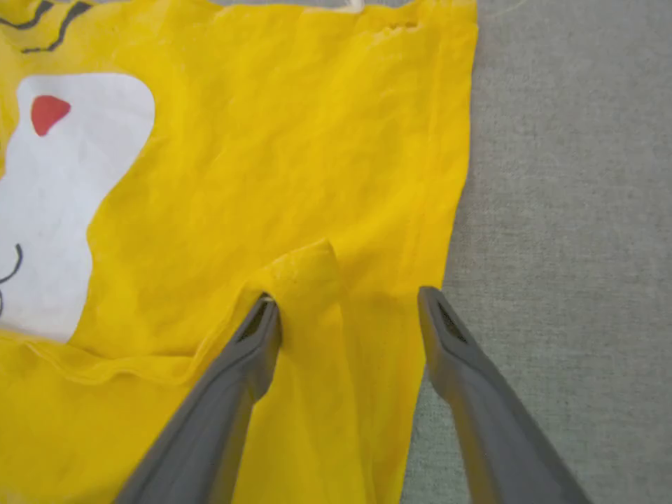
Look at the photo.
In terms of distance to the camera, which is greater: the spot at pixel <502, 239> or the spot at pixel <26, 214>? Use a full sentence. Of the spot at pixel <502, 239> and the spot at pixel <26, 214>, the more remote from the camera is the spot at pixel <26, 214>.
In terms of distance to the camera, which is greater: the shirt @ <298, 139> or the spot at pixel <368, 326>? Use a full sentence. Of the shirt @ <298, 139> and the spot at pixel <368, 326>, the more remote from the camera is the shirt @ <298, 139>.
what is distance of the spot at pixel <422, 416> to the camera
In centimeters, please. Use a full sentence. The camera sees the spot at pixel <422, 416> at a depth of 12.3 cm.
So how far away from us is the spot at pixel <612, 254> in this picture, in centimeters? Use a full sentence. From the viewpoint of this photo, the spot at pixel <612, 254> is 12.9 cm away.
